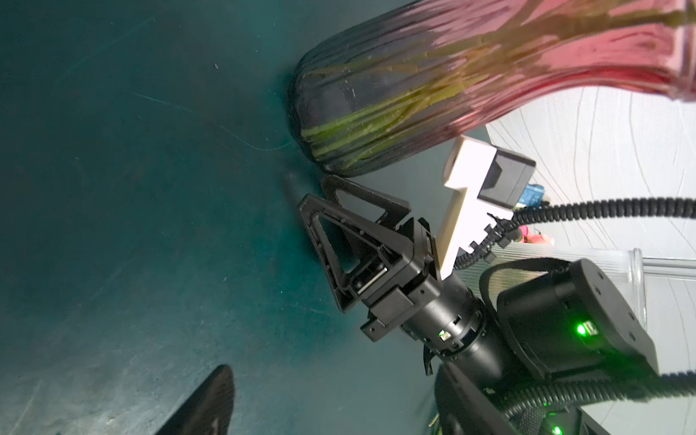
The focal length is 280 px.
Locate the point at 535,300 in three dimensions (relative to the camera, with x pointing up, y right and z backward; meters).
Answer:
(-0.047, 0.114, -0.178)

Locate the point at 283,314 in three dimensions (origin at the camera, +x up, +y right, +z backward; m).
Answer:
(-0.070, -0.050, -0.216)

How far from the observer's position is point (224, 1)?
19.3cm

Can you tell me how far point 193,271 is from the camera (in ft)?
0.558

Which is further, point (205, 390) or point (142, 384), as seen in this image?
point (142, 384)

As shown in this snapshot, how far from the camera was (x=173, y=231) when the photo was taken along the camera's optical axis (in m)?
0.163

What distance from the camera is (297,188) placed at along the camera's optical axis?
0.757ft

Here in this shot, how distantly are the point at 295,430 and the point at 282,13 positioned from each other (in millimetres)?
311

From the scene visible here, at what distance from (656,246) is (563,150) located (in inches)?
13.55

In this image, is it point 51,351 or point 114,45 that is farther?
point 114,45

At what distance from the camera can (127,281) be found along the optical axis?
14.6 cm

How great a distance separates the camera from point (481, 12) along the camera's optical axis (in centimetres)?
15.1

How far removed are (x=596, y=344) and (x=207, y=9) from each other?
299 millimetres

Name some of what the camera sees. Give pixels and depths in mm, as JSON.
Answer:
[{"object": "vase", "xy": [415, 86], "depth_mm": 176}]

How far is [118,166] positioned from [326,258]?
0.130 metres

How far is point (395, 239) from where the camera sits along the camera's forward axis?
18.3 centimetres

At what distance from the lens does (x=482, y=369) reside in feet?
0.641

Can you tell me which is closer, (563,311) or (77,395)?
(77,395)
